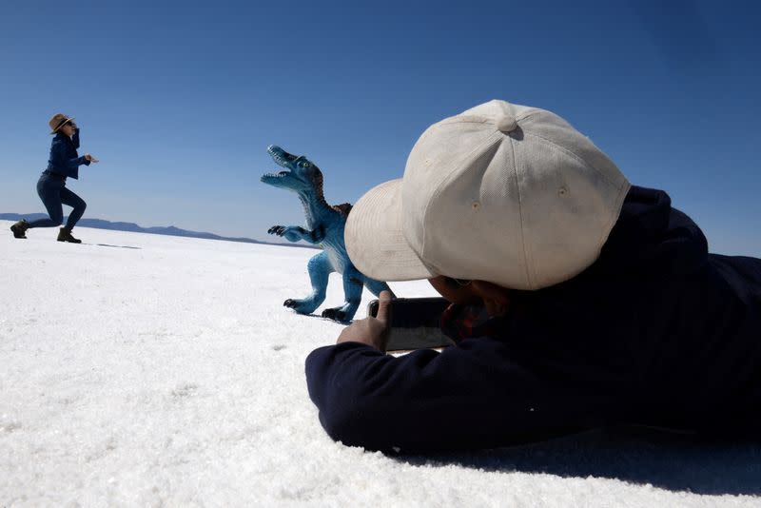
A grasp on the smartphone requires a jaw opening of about 6 centimeters.
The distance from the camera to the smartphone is 78 centimeters.
